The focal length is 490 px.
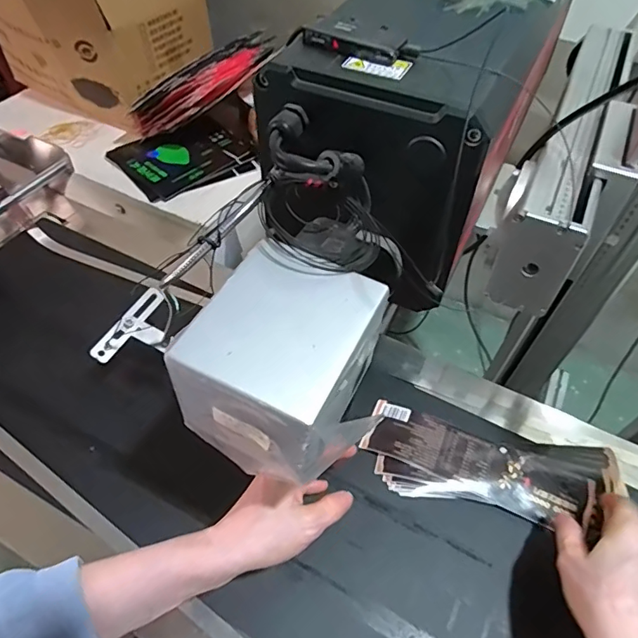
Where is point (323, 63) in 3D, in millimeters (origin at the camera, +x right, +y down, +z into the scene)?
(3, -181, 347)

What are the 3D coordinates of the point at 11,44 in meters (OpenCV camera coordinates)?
(-0.660, -0.590, 1.054)

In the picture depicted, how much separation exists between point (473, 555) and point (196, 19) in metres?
1.101

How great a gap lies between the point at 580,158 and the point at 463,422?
310 millimetres

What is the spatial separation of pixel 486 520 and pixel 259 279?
34.1 centimetres

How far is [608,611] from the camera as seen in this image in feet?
1.117

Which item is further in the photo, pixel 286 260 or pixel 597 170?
pixel 597 170

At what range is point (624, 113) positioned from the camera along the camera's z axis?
570mm

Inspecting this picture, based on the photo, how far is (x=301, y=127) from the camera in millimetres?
349

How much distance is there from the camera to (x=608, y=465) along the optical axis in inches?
20.20

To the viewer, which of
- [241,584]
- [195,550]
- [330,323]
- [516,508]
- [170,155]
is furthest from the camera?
[170,155]

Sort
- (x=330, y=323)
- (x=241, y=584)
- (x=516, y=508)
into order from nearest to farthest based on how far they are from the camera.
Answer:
1. (x=330, y=323)
2. (x=241, y=584)
3. (x=516, y=508)

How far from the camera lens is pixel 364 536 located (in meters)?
0.466

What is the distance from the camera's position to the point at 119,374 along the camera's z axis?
553mm

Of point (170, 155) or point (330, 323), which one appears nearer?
point (330, 323)

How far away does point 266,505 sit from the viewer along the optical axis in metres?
0.396

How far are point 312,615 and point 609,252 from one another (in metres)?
0.508

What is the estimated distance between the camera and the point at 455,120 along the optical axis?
0.309 meters

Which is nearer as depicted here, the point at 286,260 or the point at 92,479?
the point at 286,260

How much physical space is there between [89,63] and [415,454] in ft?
3.107

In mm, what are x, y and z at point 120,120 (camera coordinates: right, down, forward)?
(-429, -427, 1058)

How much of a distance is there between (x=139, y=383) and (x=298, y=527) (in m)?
0.256

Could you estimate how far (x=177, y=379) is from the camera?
0.296m
